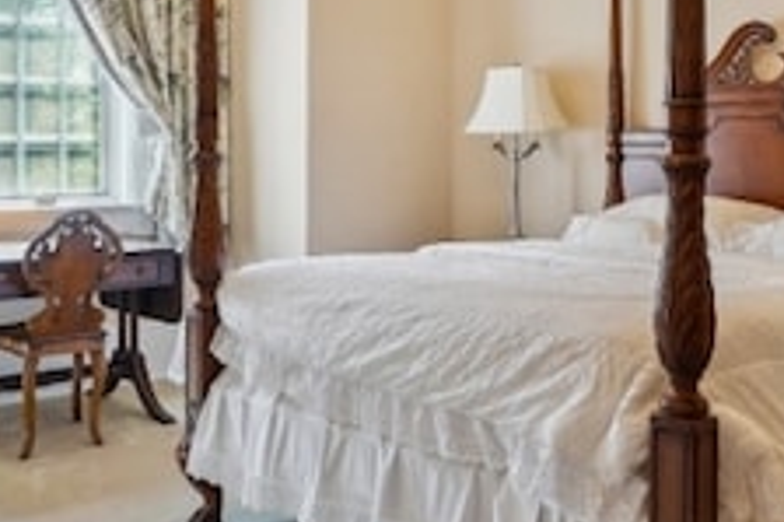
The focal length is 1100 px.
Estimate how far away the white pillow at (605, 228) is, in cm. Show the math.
Edges: (562, 231), (663, 235)
Actual span ≈ 36.4 cm
Apparent span = √((663 - 562)² + (235 - 231)²) = 101 px
Distance from the camera = focal length × actual span / apparent span = 1100 × 36.4 / 101 = 396.4 cm
